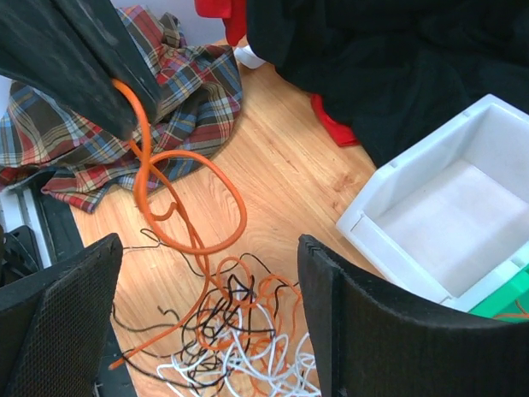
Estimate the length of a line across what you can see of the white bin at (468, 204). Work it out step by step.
Actual size: about 12.2 cm
Opposite edges: (423, 139), (525, 264)
Size in the image = sqrt((525 - 423)^2 + (264 - 139)^2) = 161 px
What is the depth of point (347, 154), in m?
0.422
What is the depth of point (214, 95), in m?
0.451
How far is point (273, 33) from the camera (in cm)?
34.2
